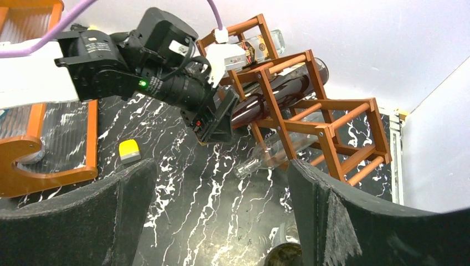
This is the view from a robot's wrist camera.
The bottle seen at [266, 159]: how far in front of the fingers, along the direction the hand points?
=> 20.2 cm
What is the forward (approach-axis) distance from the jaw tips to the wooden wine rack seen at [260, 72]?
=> 27.9 cm
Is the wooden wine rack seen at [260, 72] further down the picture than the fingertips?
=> no
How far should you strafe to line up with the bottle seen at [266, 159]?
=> right: 7.6 cm
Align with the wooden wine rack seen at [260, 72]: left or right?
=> right
